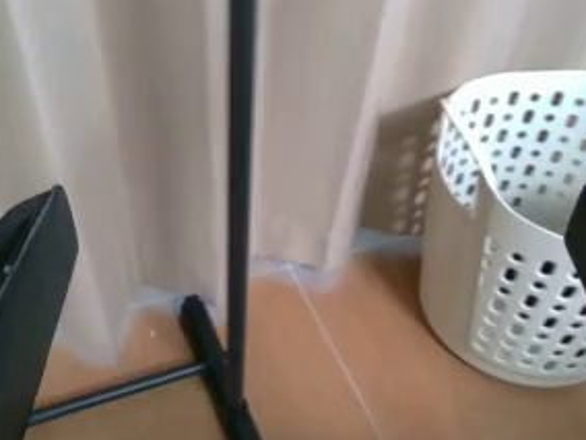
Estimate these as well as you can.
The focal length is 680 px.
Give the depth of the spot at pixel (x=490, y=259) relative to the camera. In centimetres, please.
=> The camera is separated from the spot at pixel (x=490, y=259) by 82.7 centimetres.
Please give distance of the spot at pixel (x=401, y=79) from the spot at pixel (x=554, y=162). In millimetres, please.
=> The spot at pixel (x=401, y=79) and the spot at pixel (x=554, y=162) sit about 349 millimetres from each other.
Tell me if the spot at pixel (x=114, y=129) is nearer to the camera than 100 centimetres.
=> Yes.
